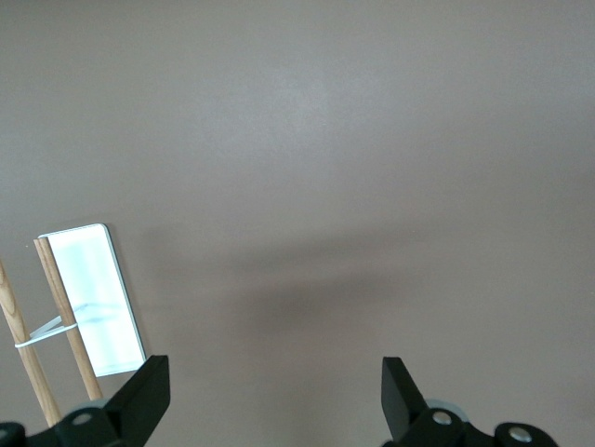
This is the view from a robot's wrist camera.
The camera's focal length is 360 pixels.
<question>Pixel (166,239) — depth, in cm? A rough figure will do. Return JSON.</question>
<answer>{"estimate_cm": 54}</answer>
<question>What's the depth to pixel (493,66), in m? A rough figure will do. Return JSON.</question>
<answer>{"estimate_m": 0.49}</answer>
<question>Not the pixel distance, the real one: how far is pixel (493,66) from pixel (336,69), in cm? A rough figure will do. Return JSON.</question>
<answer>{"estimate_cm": 22}</answer>
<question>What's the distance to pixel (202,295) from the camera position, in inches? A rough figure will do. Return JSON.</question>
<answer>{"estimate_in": 22}</answer>
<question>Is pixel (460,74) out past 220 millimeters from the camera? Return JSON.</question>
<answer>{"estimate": true}</answer>
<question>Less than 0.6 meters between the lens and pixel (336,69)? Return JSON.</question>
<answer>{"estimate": true}</answer>
